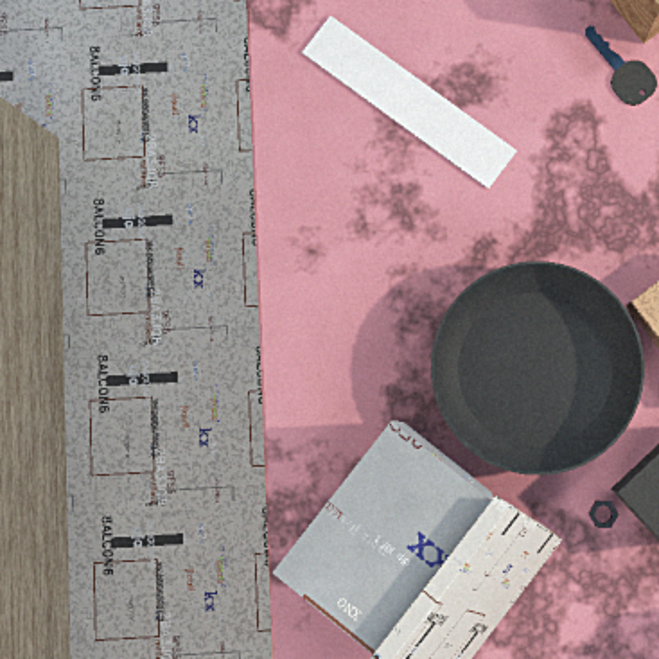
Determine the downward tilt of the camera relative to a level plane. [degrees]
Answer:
83°
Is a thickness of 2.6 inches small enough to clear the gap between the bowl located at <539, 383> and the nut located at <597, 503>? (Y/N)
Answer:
N
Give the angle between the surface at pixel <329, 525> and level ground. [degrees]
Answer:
0°
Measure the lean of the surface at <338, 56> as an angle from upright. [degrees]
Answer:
90°
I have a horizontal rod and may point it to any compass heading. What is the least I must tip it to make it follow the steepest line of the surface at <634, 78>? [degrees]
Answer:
0°
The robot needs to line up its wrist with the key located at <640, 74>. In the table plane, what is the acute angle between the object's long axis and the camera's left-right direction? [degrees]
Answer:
52°
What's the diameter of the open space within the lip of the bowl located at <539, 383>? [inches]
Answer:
5.0 inches
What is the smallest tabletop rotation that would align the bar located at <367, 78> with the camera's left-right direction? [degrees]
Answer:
37°
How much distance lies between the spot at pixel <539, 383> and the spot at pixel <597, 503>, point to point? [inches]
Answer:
3.2 inches
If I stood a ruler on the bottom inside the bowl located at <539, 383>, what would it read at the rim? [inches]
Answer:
1.2 inches
